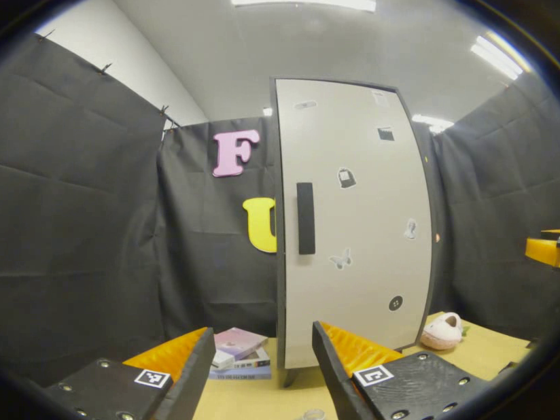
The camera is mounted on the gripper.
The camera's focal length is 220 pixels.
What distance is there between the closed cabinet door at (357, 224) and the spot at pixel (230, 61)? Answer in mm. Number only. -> 2573
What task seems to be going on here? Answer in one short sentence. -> The robot seems to be getting ready to open or close the white door by its handle.
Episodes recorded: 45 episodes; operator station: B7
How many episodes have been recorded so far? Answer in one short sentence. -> So far, 45 episodes have been recorded.
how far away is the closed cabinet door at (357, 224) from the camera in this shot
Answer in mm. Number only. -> 452
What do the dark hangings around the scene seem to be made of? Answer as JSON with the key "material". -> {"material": "fabric"}
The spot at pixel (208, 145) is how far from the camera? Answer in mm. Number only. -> 1285
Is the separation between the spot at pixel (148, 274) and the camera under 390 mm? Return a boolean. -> False
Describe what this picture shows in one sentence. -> A fisheye view past an orange-tipped gripper shows a white cabinet door with stickers and a dark handle, dark curtains with a pink F and a yellow letter, and some books and a pale pink shoe on a wooden surface.
